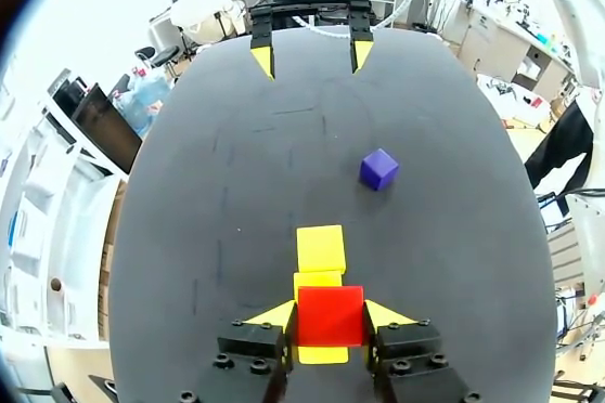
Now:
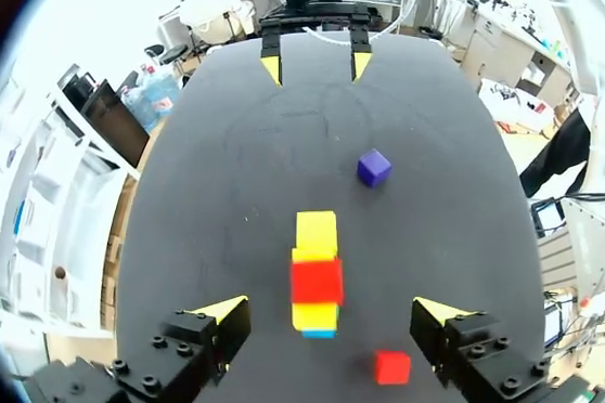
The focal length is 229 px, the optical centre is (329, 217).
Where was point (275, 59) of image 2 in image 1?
[267, 49]
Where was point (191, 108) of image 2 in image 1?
[180, 108]
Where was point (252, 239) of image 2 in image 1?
[247, 251]
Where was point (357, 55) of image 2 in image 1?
[358, 44]
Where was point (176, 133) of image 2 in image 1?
[164, 136]
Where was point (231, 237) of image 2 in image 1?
[224, 249]
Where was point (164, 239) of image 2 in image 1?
[153, 251]
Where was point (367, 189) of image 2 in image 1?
[371, 191]
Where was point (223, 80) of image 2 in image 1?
[214, 78]
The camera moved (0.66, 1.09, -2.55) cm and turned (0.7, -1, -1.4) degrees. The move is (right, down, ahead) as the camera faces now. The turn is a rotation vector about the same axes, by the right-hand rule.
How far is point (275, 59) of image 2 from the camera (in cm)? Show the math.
In image 1: (267, 49)
Lens distortion: too large to triangulate
Depth by eye ≈ 21.2 cm
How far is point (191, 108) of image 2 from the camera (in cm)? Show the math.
In image 1: (180, 108)
Lens distortion: too large to triangulate
Depth by eye ≈ 37.2 cm
